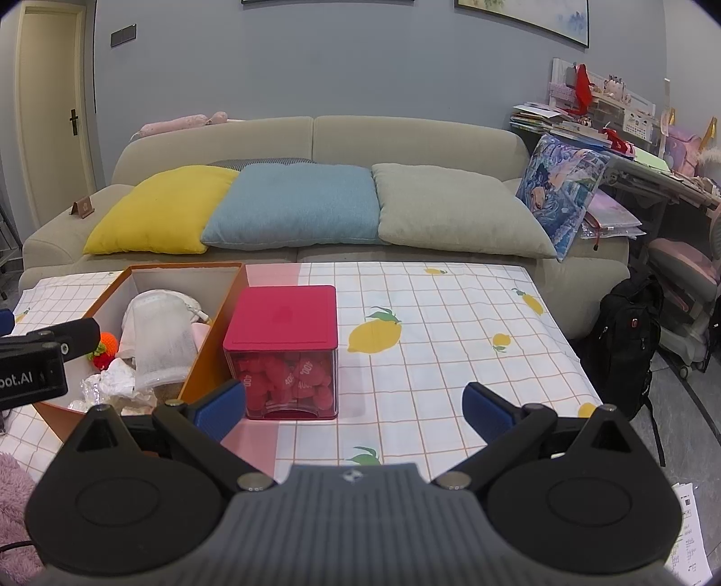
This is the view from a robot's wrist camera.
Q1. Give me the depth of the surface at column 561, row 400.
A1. 408 mm

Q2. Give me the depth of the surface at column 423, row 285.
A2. 650 mm

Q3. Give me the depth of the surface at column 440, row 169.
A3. 958 mm

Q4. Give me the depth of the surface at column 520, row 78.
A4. 1254 mm

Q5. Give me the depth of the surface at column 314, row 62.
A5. 1234 mm

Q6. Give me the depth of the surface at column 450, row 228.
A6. 723 mm

